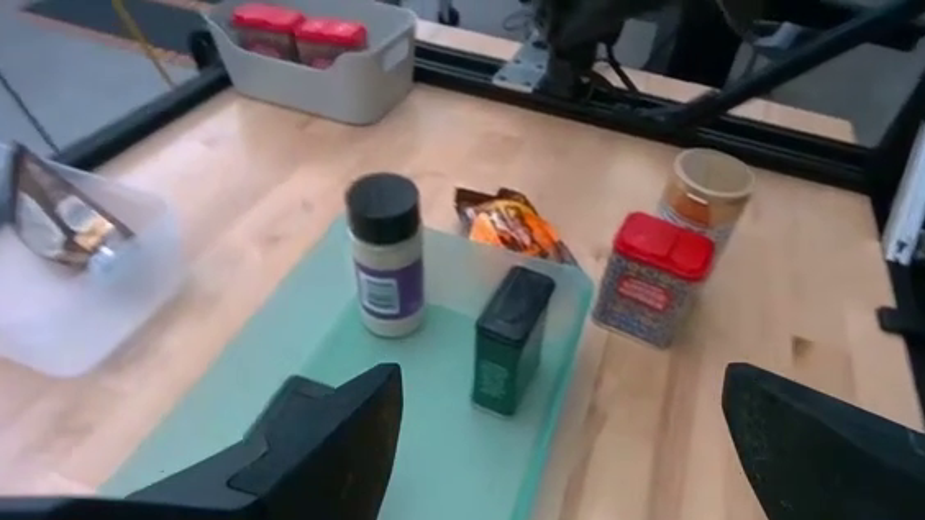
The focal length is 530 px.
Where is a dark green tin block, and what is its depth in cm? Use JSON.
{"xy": [512, 335], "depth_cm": 29.4}
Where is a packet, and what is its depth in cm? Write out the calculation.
Pixel: (512, 222)
Endpoints: (455, 205), (555, 232)
Apparent span = sqrt((555 - 455)^2 + (232 - 205)^2) = 104 px
Physical span: about 9.2 cm
Depth = focal length * physical span / apparent span = 530 * 9.2 / 104 = 46.9 cm
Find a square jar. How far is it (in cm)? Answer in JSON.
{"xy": [651, 281], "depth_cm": 36.4}
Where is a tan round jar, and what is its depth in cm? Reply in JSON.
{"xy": [707, 191], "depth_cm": 35.4}
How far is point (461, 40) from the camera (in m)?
0.731
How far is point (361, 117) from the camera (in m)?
0.568
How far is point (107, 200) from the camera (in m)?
0.376
